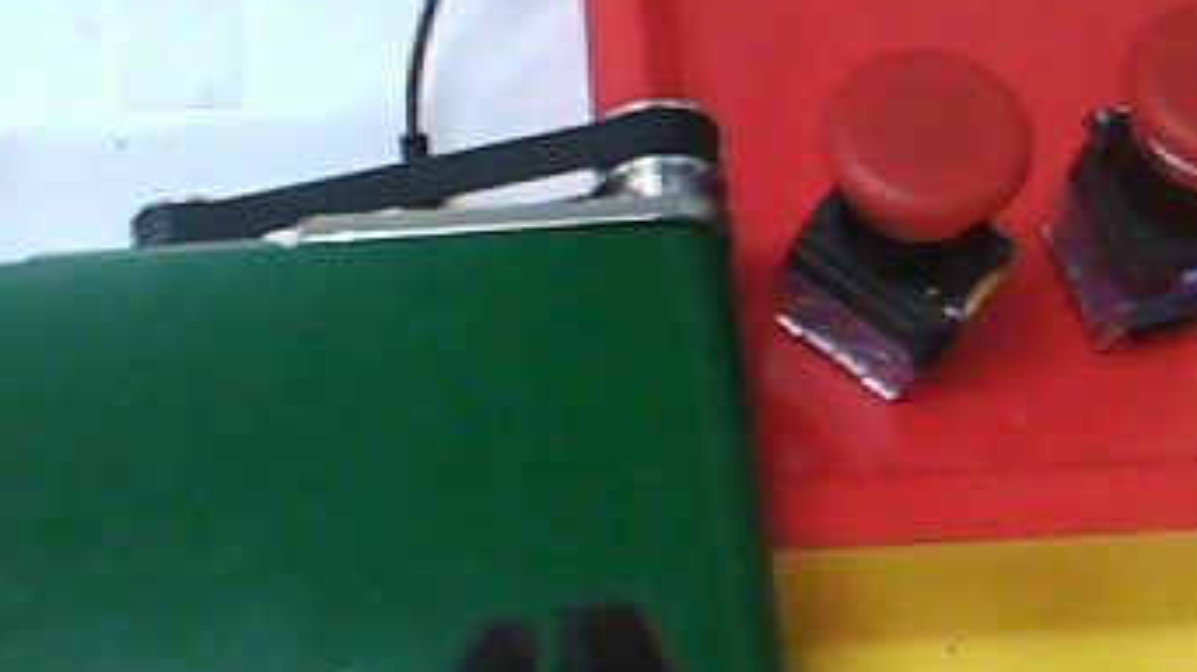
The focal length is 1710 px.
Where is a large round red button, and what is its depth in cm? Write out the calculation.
Position in the image: (925, 131)
Endpoints: (855, 73), (994, 211)
Apparent size = √((994 − 855)² + (211 − 73)²) = 196 px
Real size ≈ 3.6 cm
Distance from the camera = focal length × real size / apparent size = 1710 × 3.6 / 196 = 31.4 cm
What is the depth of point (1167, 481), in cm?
32.9
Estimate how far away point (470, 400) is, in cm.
29.7
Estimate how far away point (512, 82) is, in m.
0.414
